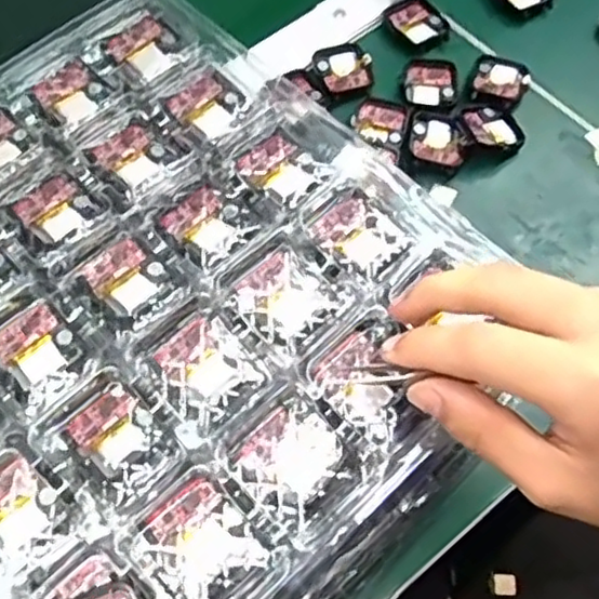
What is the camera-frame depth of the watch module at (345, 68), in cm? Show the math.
Opposite edges: (309, 71), (372, 71)
Physical span across the view ≈ 4.5 cm
Span in the image = 372 − 309 = 63 px
Focal length ≈ 710 px
Distance = focal length × physical span ÷ span in the image = 710 × 4.5 ÷ 63 = 50.7 cm
